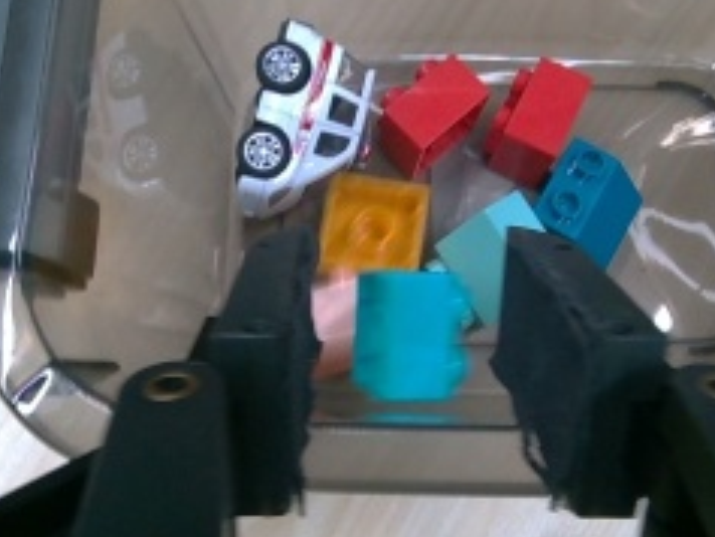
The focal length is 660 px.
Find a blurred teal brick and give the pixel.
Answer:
(408, 339)

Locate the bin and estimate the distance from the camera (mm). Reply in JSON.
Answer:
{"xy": [88, 191], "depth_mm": 133}

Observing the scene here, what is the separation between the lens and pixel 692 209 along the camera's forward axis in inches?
9.53

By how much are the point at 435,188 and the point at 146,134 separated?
0.114 metres

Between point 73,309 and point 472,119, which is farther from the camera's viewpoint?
point 472,119

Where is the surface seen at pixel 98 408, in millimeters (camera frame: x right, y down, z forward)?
(-41, 22, 105)

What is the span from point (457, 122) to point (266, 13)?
0.101 metres

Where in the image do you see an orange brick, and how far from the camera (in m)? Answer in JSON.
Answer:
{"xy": [372, 224], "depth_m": 0.211}

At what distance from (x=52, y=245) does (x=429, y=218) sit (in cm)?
14.9

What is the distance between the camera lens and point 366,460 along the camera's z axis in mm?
102

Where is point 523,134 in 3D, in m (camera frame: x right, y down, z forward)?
(0.054, -0.044, 0.212)

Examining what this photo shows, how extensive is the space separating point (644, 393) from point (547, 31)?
22.0 cm

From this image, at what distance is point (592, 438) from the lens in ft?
0.246

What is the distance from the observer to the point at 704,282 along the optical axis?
236 millimetres

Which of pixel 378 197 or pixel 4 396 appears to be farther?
pixel 378 197

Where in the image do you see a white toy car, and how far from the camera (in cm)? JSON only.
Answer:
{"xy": [300, 116], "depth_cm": 20.6}

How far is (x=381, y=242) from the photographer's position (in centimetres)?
20.9

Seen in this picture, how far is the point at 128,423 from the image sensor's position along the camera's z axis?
0.215 ft

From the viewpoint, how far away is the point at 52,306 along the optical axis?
11.3 cm

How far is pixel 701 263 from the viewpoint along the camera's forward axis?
23.8 cm

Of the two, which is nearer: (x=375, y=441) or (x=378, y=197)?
(x=375, y=441)
